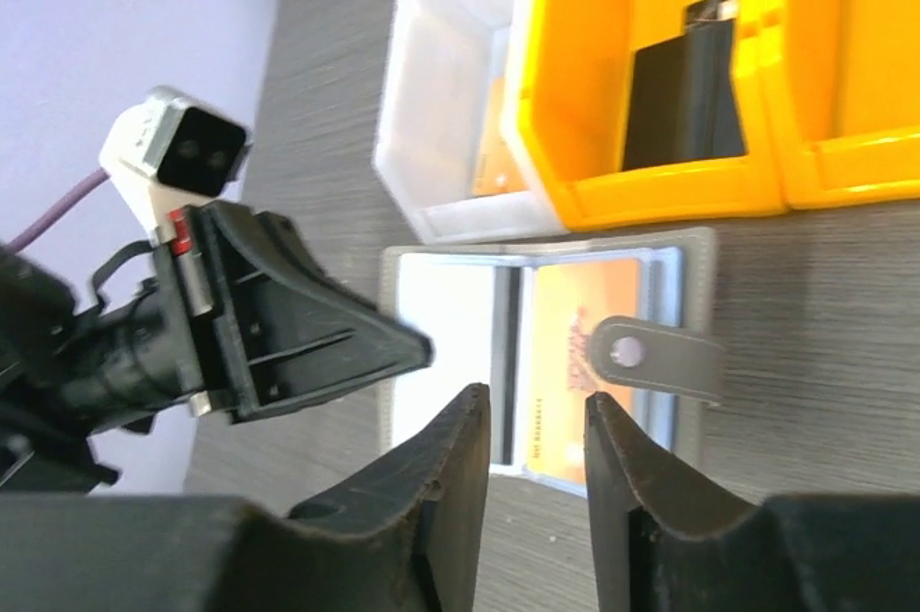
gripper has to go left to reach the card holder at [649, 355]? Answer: No
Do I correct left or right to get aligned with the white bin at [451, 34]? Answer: Left, that's it.
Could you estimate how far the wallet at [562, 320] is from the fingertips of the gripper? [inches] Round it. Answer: The fingertips are 4 inches from the wallet at [562, 320].
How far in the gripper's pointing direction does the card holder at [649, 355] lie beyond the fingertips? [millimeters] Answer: Looks like 31 millimeters.
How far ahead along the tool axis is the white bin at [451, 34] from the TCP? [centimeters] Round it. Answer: Still 33 centimeters.
